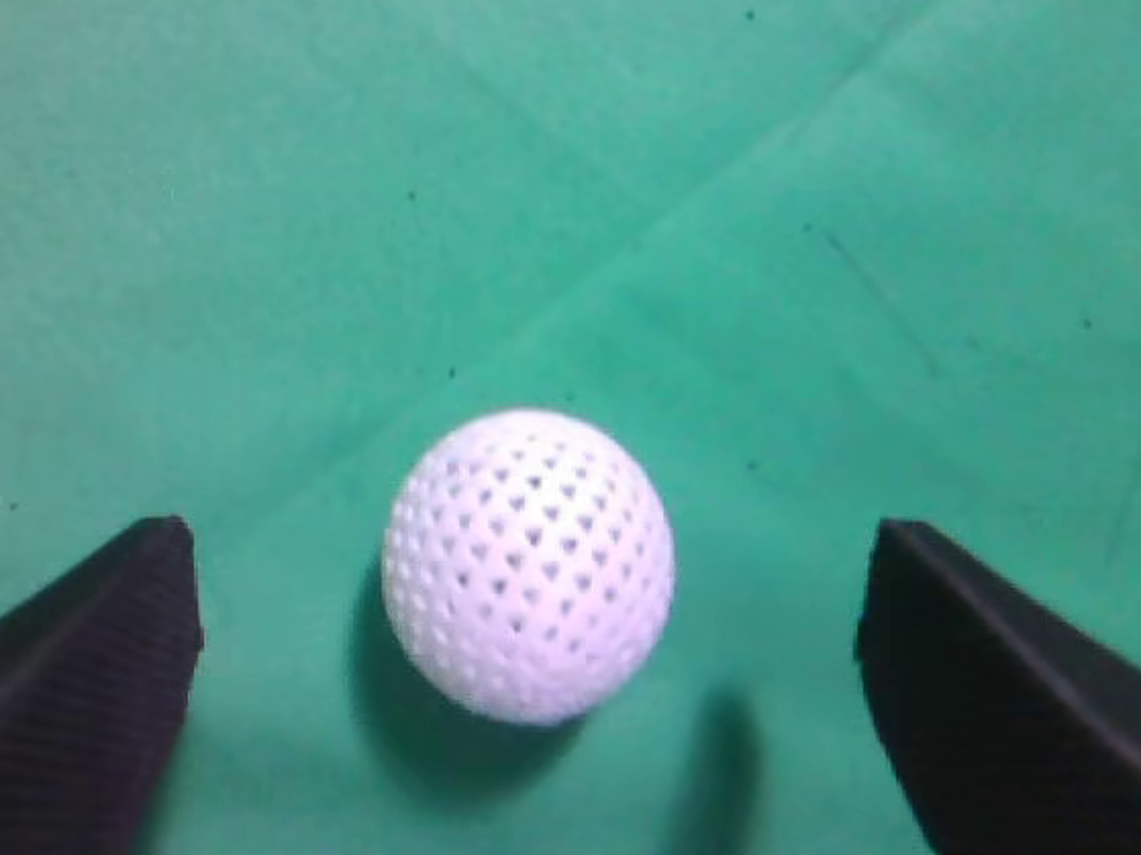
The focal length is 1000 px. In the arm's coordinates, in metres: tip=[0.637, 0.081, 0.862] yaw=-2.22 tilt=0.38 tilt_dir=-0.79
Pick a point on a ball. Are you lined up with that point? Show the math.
Ball: pixel (527, 564)
Where the gripper would land: (537, 585)
Gap right in the image ≈ -0.001 m
Gap up in the image ≈ 0.003 m
Image right, in the arm's axes = (cos(yaw), sin(yaw)) = (cos(-2.22), sin(-2.22)) = (-0.605, -0.797)
Image up, in the arm's axes = (-sin(yaw), cos(yaw)) = (0.797, -0.605)
Move = gap right * image right + gap up * image up = -0.001 * (-0.605, -0.797) + 0.003 * (0.797, -0.605) = (0.003, -0.001) m
Goal = tip + move = (0.637, 0.081) + (0.003, -0.001) = (0.640, 0.080) m
Length of the move = sqrt(0.003^2 + (-0.001)^2) = 0.003 m
Lined up (within 0.02 m)? 0.003 < 0.02, so yes
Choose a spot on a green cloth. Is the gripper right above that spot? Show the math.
Green cloth: pixel (272, 176)
Where the gripper would land: (537, 585)
Gap right in the image ≈ -0.041 m
Gap up in the image ≈ 0.057 m
Image right, in the arm's axes = (cos(yaw), sin(yaw)) = (cos(-2.22), sin(-2.22)) = (-0.605, -0.797)
Image up, in the arm's axes = (-sin(yaw), cos(yaw)) = (0.797, -0.605)
Move = gap right * image right + gap up * image up = -0.041 * (-0.605, -0.797) + 0.057 * (0.797, -0.605) = (0.070, -0.002) m
Goal = tip + move = (0.637, 0.081) + (0.070, -0.002) = (0.707, 0.079) m
Length of the move = sqrt(0.070^2 + (-0.002)^2) = 0.070 m
Lined up (within 0.02 m)? 0.070 >= 0.02, so no
